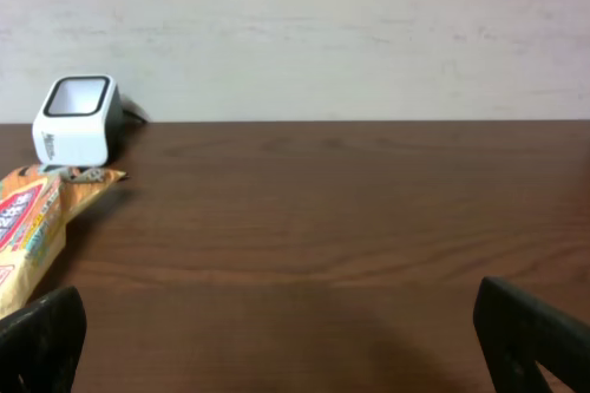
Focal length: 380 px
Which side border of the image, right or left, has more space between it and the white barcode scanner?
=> Right
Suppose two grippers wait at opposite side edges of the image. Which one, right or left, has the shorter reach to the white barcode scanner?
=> Left
